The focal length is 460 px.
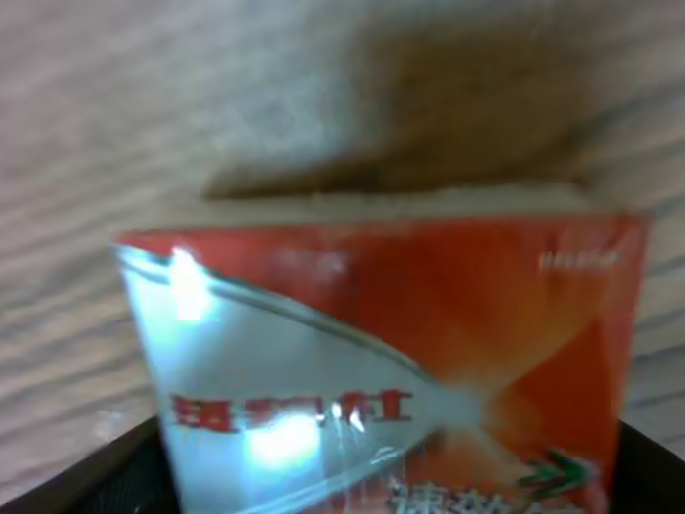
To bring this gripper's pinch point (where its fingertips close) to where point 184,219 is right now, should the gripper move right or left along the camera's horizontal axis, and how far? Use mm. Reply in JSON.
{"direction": "left", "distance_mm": 38}

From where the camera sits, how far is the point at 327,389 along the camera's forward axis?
6.4 cm

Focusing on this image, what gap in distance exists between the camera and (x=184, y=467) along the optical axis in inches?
2.81

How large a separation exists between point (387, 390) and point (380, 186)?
0.128ft

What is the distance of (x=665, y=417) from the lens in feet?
0.312

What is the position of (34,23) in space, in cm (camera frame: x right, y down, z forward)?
(-5.4, -4.1, 8.5)

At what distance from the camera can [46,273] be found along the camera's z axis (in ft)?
0.340

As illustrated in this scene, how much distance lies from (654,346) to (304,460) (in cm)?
7.4

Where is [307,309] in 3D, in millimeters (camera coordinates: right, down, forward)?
(-4, 7, 61)

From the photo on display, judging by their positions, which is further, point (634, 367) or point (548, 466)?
point (634, 367)

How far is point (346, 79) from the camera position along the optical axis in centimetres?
8.0

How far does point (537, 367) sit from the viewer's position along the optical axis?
0.060m

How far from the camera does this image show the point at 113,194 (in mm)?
95

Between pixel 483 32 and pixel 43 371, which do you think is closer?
pixel 483 32

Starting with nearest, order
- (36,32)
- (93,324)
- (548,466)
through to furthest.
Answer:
(548,466)
(36,32)
(93,324)

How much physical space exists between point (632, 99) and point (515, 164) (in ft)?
0.072

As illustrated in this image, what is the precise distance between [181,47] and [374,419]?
2.75 inches

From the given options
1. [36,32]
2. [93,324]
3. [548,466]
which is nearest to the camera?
[548,466]

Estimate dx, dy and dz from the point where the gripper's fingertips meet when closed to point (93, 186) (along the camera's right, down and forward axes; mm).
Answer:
(-56, -48, 0)

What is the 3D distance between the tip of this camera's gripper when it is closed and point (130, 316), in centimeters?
5.8

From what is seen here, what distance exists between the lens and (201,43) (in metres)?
0.082

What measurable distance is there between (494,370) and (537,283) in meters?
0.013

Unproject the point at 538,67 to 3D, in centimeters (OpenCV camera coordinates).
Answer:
(3.3, -3.2, 7.5)

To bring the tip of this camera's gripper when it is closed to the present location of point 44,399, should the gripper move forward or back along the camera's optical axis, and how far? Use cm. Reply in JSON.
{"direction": "forward", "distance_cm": 2.2}

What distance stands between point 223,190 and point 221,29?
28mm

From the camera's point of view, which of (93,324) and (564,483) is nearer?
(564,483)

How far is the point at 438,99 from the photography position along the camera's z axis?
0.079m
